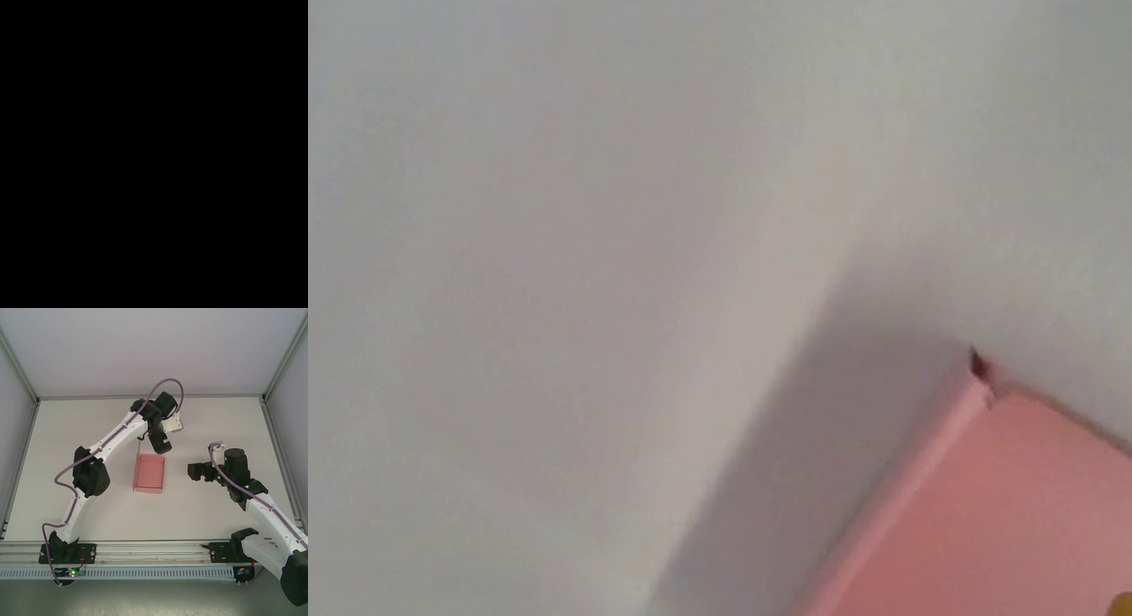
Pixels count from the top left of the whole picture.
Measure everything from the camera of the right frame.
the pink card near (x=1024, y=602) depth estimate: 8.6 inches.
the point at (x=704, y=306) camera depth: 8.7 inches.
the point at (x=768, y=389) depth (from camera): 8.7 inches.
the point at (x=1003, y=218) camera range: 8.1 inches.
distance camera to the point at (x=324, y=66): 8.9 inches.
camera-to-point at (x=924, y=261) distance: 8.3 inches.
